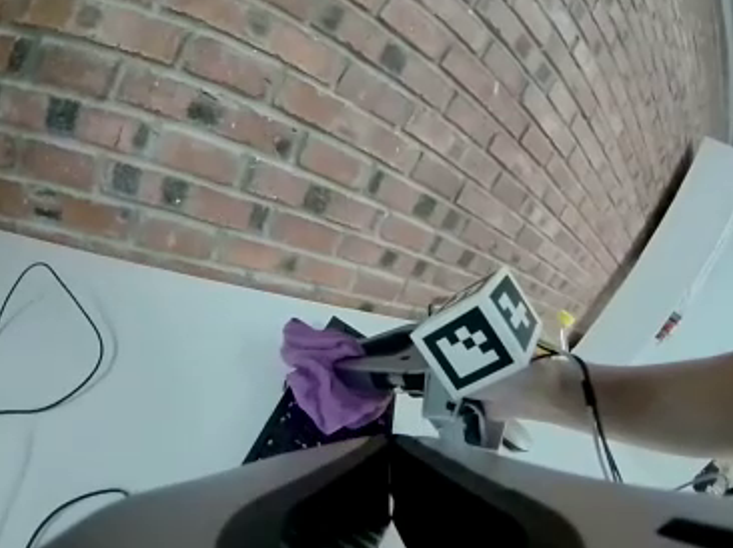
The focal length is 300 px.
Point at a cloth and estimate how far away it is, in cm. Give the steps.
Pixel: (309, 351)
Opposite edges: (295, 319), (360, 425)
Size in pixels = sqrt((360 - 295)^2 + (425 - 319)^2) = 124 px
True size: about 13.3 cm
Distance = focal length * true size / size in pixels = 300 * 13.3 / 124 = 32.2 cm
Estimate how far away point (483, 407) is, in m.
0.26
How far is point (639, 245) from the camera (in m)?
1.21
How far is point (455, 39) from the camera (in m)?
0.39
